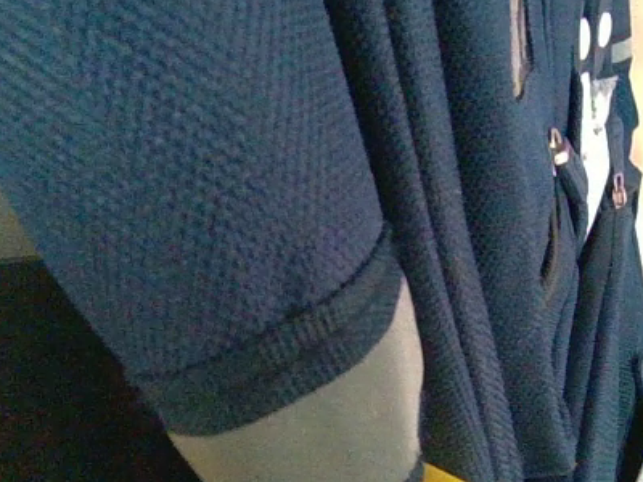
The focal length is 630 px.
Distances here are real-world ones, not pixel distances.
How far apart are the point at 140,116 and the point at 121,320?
1.7 cm

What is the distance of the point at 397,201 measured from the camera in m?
0.082

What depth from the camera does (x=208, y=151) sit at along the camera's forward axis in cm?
4.9

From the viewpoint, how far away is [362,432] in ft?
0.180

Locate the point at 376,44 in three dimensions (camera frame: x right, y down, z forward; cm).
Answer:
(0.7, -2.3, 7.5)

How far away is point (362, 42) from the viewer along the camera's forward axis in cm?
7.5

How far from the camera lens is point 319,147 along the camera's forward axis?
0.183ft

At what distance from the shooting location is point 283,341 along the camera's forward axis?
2.03 inches

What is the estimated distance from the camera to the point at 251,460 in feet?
0.172

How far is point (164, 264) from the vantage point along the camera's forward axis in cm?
5.0

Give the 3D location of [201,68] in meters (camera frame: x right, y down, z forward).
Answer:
(-0.009, -0.013, 0.049)

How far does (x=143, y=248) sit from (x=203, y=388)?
0.012 m

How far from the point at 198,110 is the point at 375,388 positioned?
0.091 ft

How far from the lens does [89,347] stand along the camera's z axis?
120mm

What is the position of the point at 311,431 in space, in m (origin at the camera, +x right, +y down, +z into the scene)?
(-0.001, 0.016, 0.053)

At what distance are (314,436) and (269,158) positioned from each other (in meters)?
0.023

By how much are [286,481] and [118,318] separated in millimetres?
20

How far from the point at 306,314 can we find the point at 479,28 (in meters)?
0.068
